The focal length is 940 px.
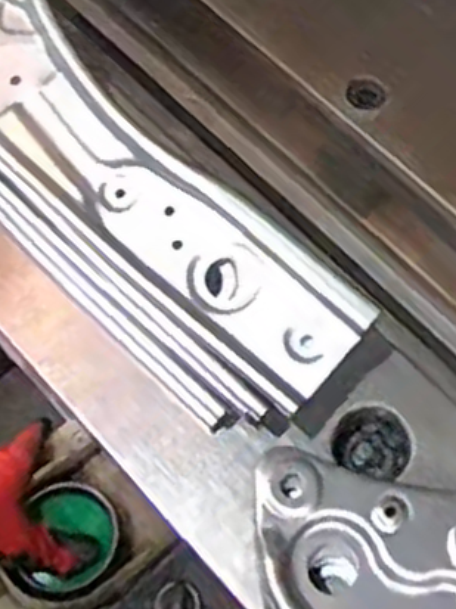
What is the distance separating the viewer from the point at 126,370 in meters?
0.584

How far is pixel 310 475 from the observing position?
50.3 cm

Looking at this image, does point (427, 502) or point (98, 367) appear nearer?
point (427, 502)

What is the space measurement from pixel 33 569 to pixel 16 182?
254 mm

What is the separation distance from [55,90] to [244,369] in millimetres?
214

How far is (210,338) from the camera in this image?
1.746ft

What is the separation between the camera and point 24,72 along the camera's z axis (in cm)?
58.5

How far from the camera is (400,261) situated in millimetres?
572

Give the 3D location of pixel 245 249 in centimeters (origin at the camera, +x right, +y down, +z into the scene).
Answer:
(1.1, -3.3, 55.5)

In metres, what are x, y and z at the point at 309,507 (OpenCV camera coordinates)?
(0.042, 0.104, 0.495)

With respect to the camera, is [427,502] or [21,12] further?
[21,12]

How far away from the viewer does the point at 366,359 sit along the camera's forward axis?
57.7 centimetres

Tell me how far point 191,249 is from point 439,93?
17.1 cm

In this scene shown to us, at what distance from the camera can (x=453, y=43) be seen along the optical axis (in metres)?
0.528

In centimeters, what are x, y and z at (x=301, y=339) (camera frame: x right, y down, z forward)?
(4.2, 1.9, 52.9)

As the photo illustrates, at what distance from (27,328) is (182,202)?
0.145 meters

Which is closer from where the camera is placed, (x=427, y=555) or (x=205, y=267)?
(x=427, y=555)

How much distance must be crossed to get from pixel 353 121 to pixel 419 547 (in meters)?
0.225

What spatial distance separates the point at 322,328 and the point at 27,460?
0.851 feet

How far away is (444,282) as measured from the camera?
0.561 m

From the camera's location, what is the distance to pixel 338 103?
501 millimetres
